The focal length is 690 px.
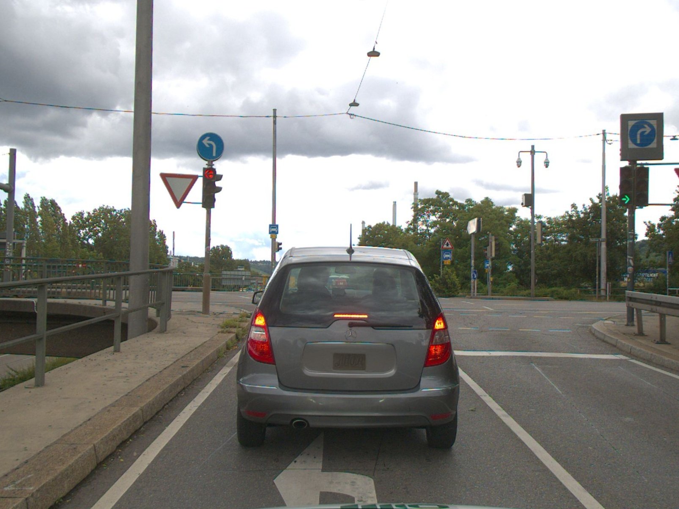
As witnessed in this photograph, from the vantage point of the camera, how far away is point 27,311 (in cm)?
1661

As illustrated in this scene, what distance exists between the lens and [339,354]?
5.05m

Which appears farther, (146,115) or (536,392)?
(146,115)

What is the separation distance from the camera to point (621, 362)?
10404 mm

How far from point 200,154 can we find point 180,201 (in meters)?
1.09

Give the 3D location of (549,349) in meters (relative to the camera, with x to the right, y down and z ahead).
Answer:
(3.60, 1.56, 11.68)

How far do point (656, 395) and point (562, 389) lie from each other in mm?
1049

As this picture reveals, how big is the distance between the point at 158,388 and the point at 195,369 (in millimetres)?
1325

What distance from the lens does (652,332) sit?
1335 cm

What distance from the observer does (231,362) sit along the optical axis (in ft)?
31.1

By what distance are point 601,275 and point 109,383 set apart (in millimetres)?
48755

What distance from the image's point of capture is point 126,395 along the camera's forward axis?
642 cm

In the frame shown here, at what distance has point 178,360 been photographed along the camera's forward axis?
338 inches

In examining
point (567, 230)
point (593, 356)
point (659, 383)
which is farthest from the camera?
point (567, 230)

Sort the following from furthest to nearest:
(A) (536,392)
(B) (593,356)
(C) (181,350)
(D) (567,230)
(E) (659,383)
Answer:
(D) (567,230), (B) (593,356), (C) (181,350), (E) (659,383), (A) (536,392)

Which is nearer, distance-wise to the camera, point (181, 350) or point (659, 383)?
point (659, 383)

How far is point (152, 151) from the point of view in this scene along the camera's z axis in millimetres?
11713

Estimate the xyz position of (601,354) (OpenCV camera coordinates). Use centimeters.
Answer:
(436, 159, 1127)

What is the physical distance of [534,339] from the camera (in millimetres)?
13170

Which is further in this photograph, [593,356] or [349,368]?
[593,356]

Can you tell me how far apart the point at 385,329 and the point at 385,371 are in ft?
0.98

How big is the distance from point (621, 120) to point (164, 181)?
1028 cm

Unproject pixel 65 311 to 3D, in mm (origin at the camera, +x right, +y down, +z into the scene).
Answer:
(-6442, 1291, 16305)
